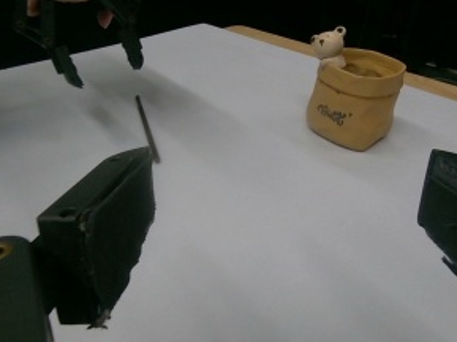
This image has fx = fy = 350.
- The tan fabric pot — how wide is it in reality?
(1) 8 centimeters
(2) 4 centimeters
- (1)
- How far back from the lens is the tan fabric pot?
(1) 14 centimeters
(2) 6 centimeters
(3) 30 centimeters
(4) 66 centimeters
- (3)
